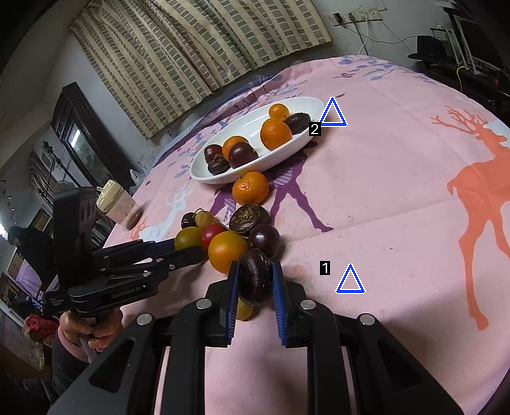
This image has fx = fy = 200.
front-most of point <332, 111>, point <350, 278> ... point <350, 278>
